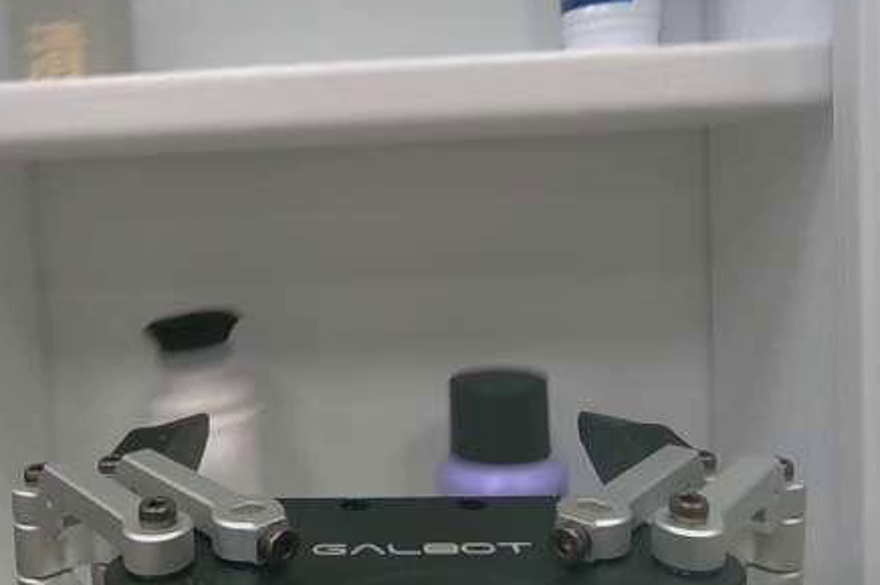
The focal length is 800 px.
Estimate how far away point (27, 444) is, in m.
0.296
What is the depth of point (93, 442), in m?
0.322
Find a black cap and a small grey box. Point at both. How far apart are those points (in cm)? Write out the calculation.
Black cap: at (495, 438), depth ~ 26.5 cm
Small grey box: at (69, 25), depth ~ 26.0 cm
Difference across the image ~ 19.6 cm
Depth difference = 26.5 - 26.0 = 0.5 cm
Total distance = sqrt(difference across the image**2 + depth difference**2) = sqrt(19.6**2 + 0.5**2) = 19.6 cm
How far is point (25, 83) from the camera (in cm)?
23.3
